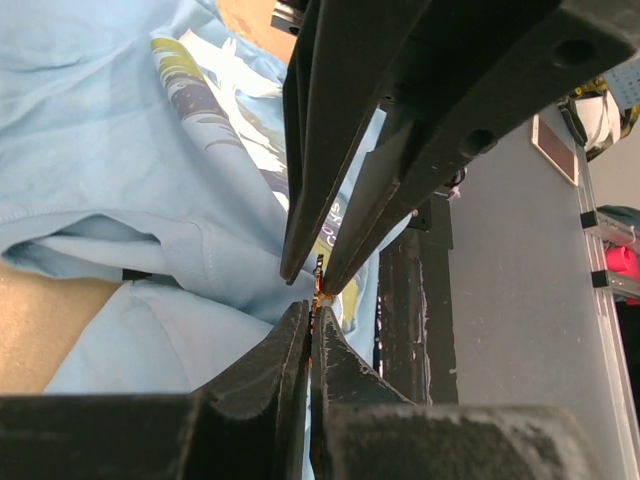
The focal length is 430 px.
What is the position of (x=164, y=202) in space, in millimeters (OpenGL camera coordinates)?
(-111, 27, -314)

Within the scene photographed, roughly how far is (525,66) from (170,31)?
1.154ft

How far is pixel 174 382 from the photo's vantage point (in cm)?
28.1

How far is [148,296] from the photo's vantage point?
27.9 centimetres

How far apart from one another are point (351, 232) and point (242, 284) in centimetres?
14.9

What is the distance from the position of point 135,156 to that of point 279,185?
0.410 ft

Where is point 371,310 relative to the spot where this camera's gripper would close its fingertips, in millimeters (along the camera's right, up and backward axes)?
(53, -44, -273)

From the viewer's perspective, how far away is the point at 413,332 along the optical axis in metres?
0.457

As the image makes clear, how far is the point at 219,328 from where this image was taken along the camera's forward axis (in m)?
0.280

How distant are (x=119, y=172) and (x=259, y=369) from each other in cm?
27.8

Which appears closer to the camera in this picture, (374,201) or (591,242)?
(374,201)

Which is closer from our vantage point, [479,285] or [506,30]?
[506,30]

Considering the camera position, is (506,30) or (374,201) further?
(374,201)

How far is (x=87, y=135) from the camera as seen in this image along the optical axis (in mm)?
314

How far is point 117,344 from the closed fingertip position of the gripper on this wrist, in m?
0.180

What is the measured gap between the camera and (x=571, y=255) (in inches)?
28.33

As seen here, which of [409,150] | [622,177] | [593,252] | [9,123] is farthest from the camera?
[622,177]

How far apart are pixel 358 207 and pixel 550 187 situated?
70.6cm

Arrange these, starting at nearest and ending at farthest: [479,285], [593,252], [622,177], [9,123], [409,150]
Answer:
[409,150] → [9,123] → [479,285] → [593,252] → [622,177]

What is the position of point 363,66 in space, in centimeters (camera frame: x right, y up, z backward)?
(1.0, 4.0, -10.0)

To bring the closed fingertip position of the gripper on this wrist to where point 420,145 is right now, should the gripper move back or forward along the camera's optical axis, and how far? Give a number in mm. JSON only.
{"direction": "back", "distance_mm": 32}

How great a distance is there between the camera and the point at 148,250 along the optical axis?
10.56 inches

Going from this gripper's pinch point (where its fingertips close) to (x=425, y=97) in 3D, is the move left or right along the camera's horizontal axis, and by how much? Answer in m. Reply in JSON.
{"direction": "right", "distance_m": 0.031}

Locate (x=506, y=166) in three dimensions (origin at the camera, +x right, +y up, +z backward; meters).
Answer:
(0.291, 0.114, -0.661)

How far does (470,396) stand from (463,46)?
0.459 metres

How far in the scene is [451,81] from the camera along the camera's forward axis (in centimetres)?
10.6

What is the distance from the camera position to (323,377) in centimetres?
8.5
